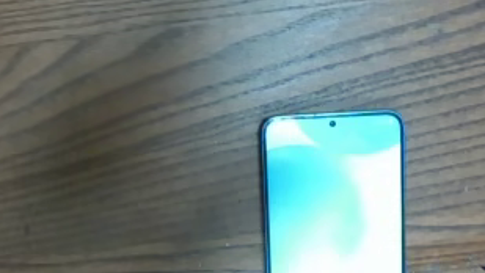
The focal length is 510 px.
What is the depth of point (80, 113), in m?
0.28
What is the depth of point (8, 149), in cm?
28.6
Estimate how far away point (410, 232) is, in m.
0.28
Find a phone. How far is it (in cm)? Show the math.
Position in the image: (333, 152)
Endpoints: (267, 253), (404, 250)
Span in pixels = √((404 - 267)² + (253 - 250)²) = 137 px
True span ≈ 7.4 cm
Distance = focal length × true span / span in pixels = 510 × 7.4 / 137 = 27.5 cm
